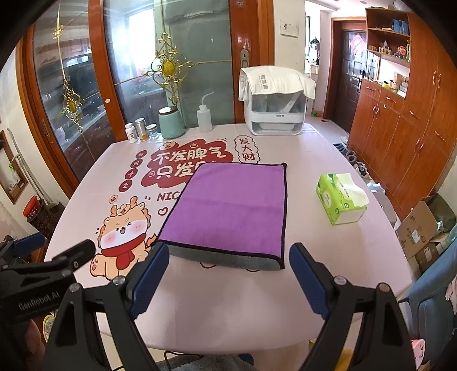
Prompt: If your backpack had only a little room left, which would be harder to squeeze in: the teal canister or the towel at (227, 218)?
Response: the towel

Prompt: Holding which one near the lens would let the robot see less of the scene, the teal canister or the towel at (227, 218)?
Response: the towel

